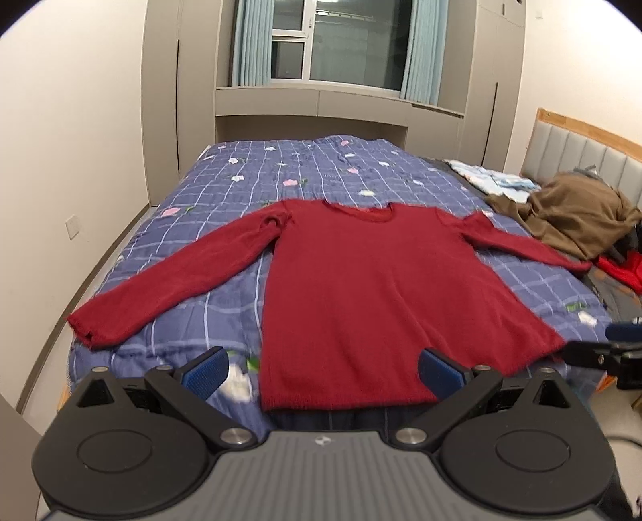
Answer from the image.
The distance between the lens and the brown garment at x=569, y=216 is seventy-three centimetres.
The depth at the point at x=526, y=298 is forty centimetres.
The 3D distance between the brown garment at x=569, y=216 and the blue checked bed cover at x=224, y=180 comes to one hundred thirteen centimetres.
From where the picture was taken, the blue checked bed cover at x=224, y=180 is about eighty-three centimetres away.
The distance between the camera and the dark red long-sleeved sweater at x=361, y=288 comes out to forty centimetres.
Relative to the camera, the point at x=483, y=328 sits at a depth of thirty-three centimetres.
